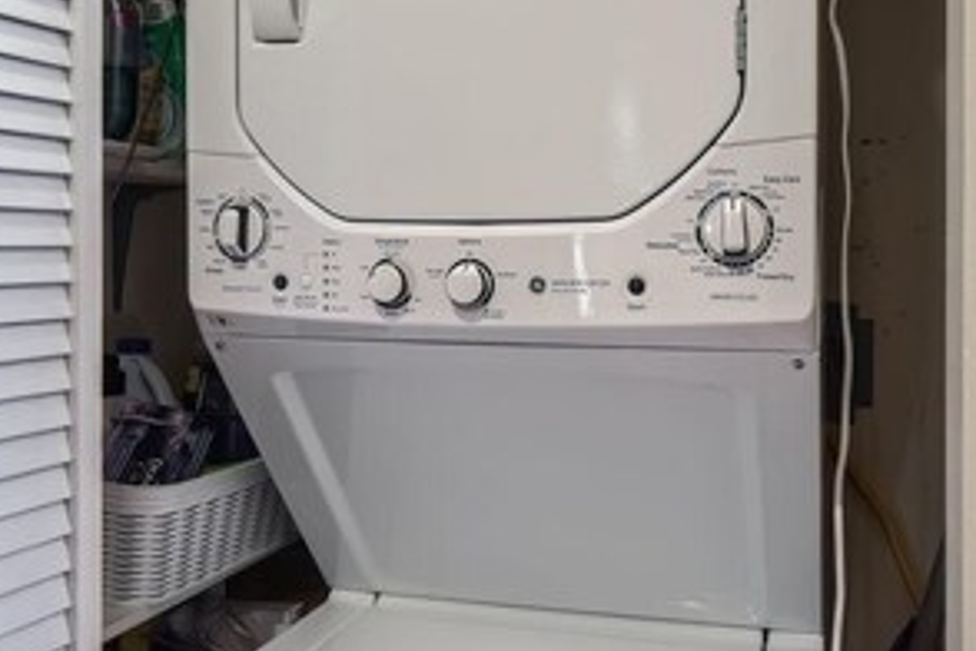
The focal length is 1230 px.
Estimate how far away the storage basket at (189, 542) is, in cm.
172.0
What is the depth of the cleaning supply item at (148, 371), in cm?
194.7
